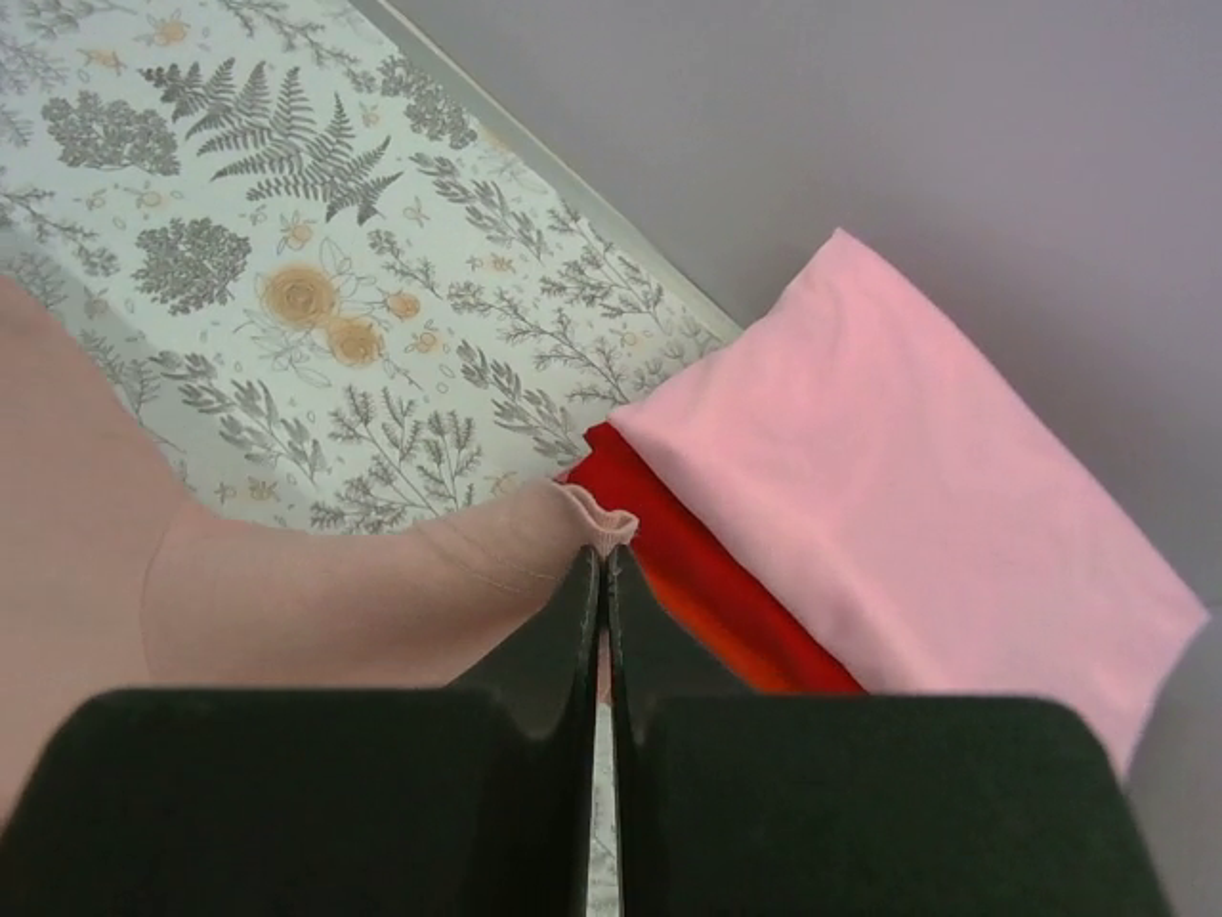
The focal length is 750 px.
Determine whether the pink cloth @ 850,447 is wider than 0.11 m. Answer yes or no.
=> yes
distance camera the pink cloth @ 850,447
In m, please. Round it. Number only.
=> 0.32
